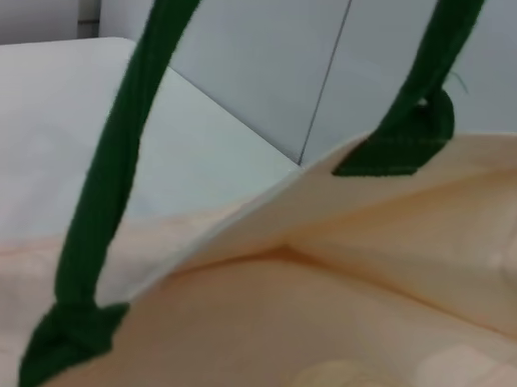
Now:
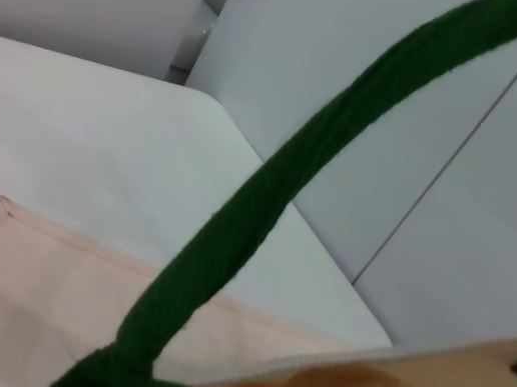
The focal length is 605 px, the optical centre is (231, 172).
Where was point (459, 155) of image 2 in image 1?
[348, 17]
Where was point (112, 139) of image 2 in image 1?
[41, 111]
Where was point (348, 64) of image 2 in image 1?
out of view
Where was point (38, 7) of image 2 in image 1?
out of view
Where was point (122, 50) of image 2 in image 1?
[26, 22]
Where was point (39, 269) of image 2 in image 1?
[9, 245]
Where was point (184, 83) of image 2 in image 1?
[97, 33]
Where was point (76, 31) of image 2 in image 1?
out of view
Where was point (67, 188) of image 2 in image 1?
[12, 169]
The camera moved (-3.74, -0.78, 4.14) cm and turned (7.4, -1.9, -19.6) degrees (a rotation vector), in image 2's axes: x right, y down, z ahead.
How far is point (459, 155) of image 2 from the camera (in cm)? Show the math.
In image 1: (348, 17)
Lens distortion: small
With the camera's turn undone = (348, 17) rotated by (-7.4, 1.9, 19.6) degrees = (398, 146)
Parallax in x = 398 - 459 = -61 px
Pixels from centre = 398 - 231 = 167 px
Depth = (focal length · move right - pixels from centre · move ahead) / parallax = (605 · (-3.74) - 167 · 4.14) / (-61) = (-2262.7 - 691.38) / (-61) = -2954.08 / (-61) = 48.4 cm
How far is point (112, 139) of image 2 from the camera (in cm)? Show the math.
In image 1: (41, 111)
Lens distortion: small
With the camera's turn undone = (41, 111) rotated by (-7.4, 1.9, 19.6) degrees = (82, 132)
Parallax in x = 82 - 112 = -30 px
Pixels from centre = 82 - 231 = -149 px
Depth = (focal length · move right - pixels from centre · move ahead) / parallax = (605 · (-3.74) - (-149) · 4.14) / (-30) = (-2262.7 - (-616.86)) / (-30) = -1645.84 / (-30) = 54.9 cm
